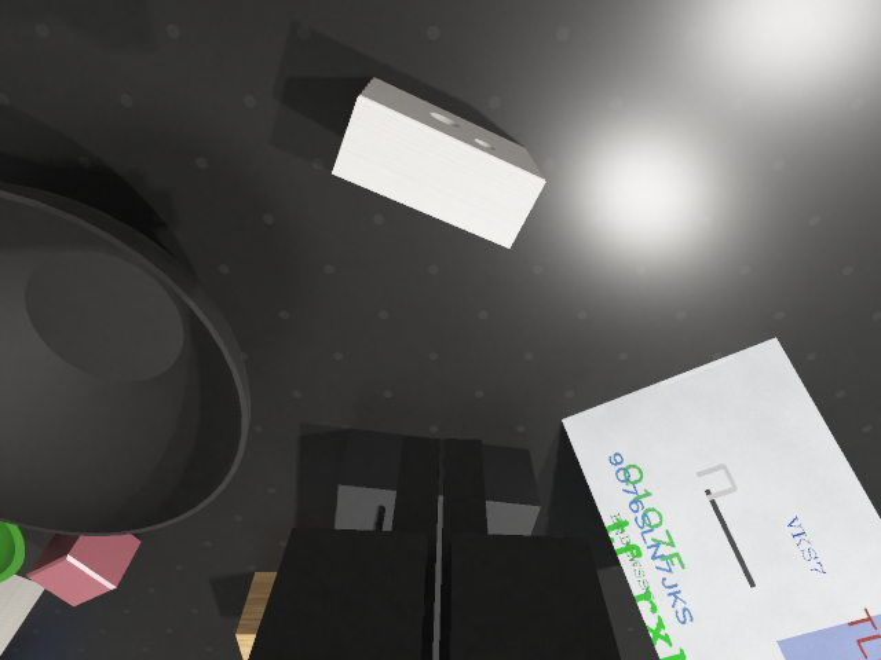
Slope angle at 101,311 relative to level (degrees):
0
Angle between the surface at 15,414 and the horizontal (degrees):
45
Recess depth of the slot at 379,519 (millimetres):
5
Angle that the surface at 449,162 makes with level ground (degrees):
0
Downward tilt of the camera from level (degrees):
59
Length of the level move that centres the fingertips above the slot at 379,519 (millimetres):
148
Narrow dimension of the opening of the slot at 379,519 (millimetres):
5
